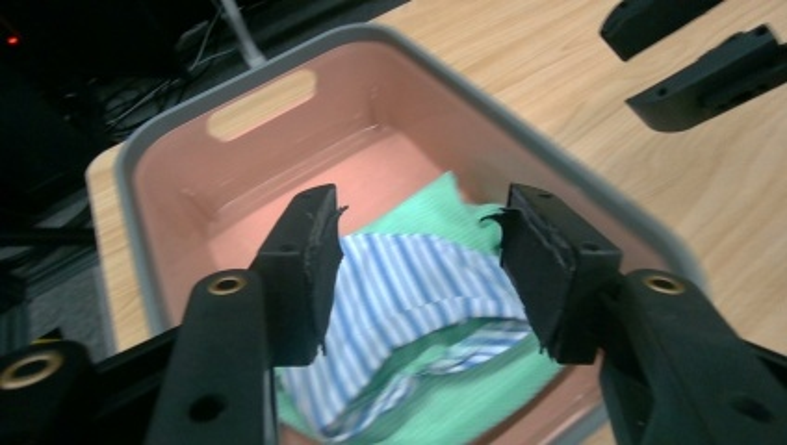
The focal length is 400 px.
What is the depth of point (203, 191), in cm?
29.6
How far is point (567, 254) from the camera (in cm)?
8.2
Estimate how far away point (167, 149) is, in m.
0.265
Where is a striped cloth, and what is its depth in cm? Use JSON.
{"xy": [418, 284], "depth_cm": 23.0}
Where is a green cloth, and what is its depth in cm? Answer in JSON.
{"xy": [466, 401], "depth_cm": 20.7}
